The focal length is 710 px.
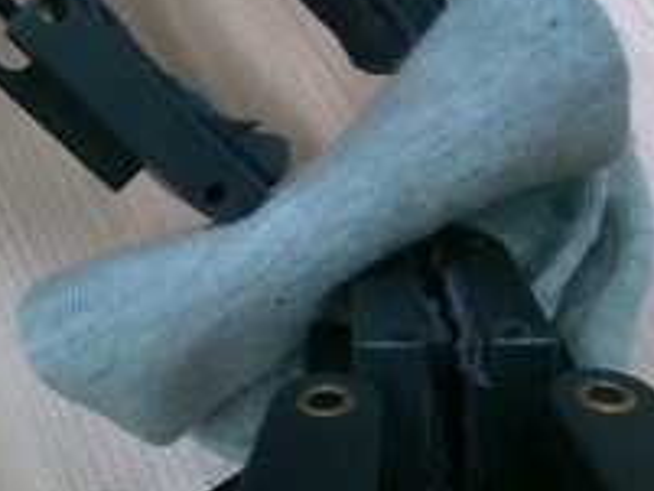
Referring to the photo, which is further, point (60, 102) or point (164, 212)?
point (164, 212)

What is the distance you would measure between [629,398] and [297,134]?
0.09 metres

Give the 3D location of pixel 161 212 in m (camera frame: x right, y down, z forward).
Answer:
(-0.032, -0.006, 0.140)

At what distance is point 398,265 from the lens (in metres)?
0.08

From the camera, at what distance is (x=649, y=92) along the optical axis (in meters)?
0.13

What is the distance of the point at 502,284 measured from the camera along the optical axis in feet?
0.24

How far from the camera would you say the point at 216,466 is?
0.406 feet

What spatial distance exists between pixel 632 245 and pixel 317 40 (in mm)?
79

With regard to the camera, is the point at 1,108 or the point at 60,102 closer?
the point at 60,102

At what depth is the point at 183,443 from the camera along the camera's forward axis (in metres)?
0.13

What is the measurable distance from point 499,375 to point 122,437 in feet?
0.28

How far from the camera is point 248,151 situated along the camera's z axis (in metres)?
0.09

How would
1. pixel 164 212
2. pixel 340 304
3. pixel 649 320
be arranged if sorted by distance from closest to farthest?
1. pixel 340 304
2. pixel 649 320
3. pixel 164 212

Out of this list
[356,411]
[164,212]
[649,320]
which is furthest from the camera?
[164,212]

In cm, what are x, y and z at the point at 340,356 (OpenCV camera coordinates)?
(0.2, 1.2, 7.8)

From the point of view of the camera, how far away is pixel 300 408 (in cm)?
6.1

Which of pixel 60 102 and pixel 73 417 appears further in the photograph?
pixel 73 417

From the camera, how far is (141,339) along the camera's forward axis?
8.3 centimetres

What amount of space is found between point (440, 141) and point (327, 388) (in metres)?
0.03

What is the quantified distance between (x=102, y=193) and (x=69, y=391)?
65 mm

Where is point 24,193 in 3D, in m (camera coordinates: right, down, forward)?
(-0.061, -0.011, 0.146)

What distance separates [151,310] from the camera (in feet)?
0.27

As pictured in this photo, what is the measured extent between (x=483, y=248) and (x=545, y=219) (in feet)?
0.05
